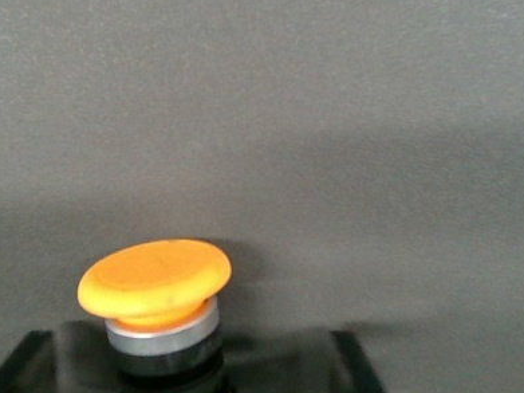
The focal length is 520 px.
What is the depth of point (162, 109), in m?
0.145
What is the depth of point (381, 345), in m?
0.154
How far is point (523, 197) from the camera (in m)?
0.146
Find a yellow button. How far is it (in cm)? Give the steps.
Position in the image: (150, 286)
Edges: (80, 304), (231, 266)
Apparent size = √((231 - 80)² + (304 - 266)²) = 156 px
True size ≈ 4.0 cm
Depth = focal length · true size / apparent size = 520 · 4.0 / 156 = 13.3 cm
